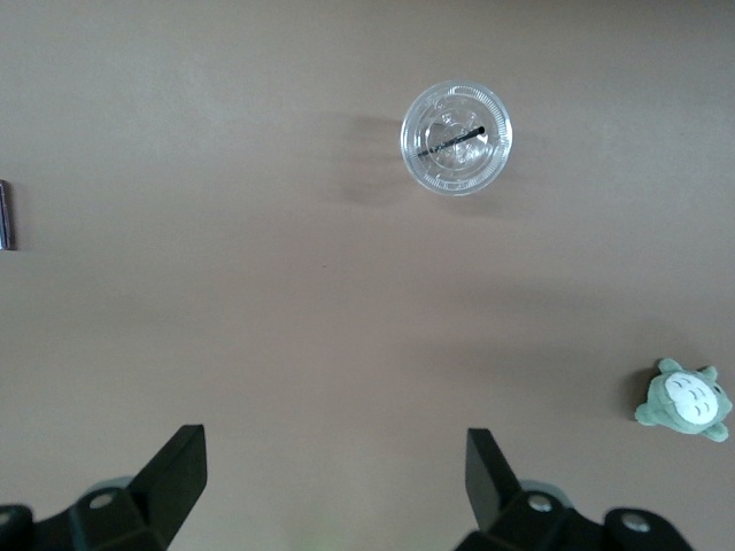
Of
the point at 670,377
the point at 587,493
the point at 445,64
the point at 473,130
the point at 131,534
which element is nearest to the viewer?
the point at 131,534

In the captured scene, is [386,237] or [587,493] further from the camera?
[587,493]

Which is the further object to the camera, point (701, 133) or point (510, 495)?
point (701, 133)

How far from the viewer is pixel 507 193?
0.537 m

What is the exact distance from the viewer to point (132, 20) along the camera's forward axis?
0.505 metres

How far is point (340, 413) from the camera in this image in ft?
1.984

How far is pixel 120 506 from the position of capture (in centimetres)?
10.5

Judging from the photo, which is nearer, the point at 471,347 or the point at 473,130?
the point at 473,130

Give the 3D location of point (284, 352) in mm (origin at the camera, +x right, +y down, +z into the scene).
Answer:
(-114, 100, 588)

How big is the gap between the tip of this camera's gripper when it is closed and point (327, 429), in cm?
47.4

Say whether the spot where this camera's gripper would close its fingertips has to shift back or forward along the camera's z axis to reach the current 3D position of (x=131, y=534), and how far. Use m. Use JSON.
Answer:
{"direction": "back", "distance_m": 0.070}

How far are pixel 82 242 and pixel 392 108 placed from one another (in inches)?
16.71

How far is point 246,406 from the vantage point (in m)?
0.606

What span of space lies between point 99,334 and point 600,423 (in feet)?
2.247

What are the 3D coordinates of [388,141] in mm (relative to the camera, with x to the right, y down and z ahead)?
(22, -161, 528)

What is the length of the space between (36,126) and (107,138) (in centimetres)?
8.7

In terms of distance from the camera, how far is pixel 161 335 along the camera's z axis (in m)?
0.587

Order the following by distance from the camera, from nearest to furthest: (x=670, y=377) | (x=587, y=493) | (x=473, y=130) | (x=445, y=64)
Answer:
(x=473, y=130)
(x=445, y=64)
(x=670, y=377)
(x=587, y=493)

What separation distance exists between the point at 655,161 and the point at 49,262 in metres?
0.764

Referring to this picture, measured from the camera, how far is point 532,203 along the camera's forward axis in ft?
1.768

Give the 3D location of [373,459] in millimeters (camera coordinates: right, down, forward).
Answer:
(5, 255, 619)

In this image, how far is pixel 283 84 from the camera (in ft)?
1.695

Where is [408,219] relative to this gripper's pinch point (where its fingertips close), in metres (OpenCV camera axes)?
(0.057, -0.130, 0.383)

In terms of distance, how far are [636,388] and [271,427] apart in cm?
49.6

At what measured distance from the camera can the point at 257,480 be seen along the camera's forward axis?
63.0 centimetres

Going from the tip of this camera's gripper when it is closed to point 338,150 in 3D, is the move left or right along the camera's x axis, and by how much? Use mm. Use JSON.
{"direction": "left", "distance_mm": 28}

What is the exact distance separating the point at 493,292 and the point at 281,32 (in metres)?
0.399
